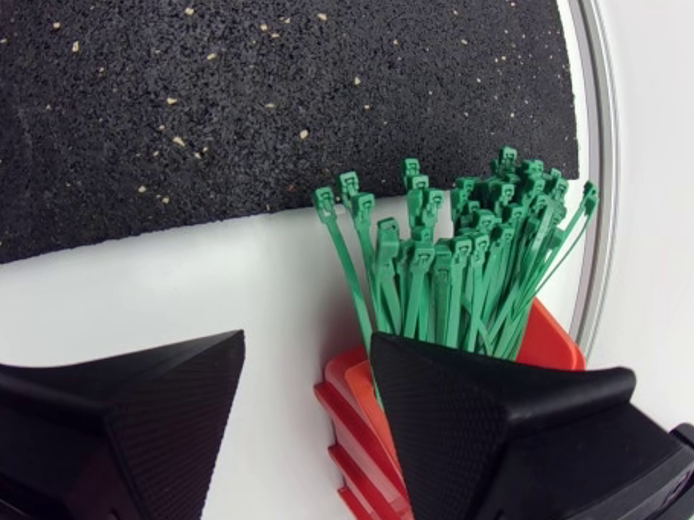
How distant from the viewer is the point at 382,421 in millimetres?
146

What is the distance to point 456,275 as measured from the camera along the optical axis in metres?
0.146

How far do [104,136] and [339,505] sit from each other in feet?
1.219

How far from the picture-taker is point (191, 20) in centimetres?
12.8

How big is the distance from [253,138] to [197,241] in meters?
0.061

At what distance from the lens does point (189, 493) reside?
0.071 meters

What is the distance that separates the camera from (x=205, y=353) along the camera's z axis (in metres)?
0.081

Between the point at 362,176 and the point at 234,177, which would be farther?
the point at 362,176

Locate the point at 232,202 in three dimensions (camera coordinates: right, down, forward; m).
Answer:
(-0.057, -0.029, 0.164)

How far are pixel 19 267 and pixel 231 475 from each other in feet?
0.681

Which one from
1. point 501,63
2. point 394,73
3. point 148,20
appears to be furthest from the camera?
point 501,63

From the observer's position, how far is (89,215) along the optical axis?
0.426 feet

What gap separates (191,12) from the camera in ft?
0.416

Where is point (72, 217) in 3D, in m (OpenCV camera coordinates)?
(-0.129, -0.019, 0.126)

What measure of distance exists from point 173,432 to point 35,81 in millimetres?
168

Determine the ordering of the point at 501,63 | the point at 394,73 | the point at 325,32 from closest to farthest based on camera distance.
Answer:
1. the point at 325,32
2. the point at 394,73
3. the point at 501,63

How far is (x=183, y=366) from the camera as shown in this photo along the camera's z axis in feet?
0.228

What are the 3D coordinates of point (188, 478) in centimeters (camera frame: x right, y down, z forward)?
(-4.0, 5.9, 7.1)

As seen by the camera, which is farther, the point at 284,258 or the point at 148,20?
the point at 284,258

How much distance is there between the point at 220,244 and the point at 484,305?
0.459 ft

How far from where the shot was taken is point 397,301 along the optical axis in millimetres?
144

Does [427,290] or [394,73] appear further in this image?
[394,73]

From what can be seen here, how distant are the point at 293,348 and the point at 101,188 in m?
0.148
